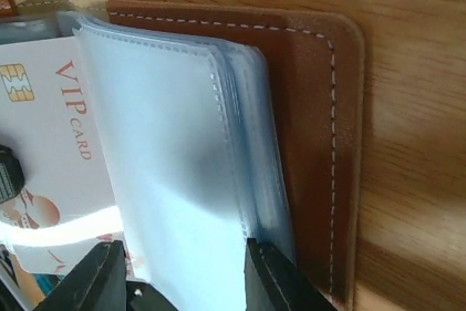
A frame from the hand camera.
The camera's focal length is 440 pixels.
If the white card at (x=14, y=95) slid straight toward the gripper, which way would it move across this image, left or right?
right
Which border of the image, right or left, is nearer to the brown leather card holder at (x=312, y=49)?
right
